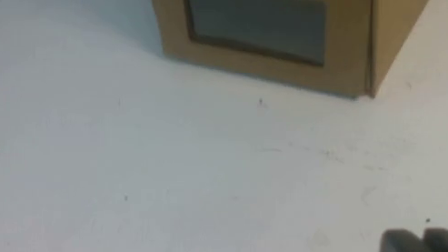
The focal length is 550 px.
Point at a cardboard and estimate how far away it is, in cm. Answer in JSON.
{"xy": [362, 15], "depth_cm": 53.9}
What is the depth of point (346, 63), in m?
0.590
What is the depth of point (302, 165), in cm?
56.7
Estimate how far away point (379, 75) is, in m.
0.602
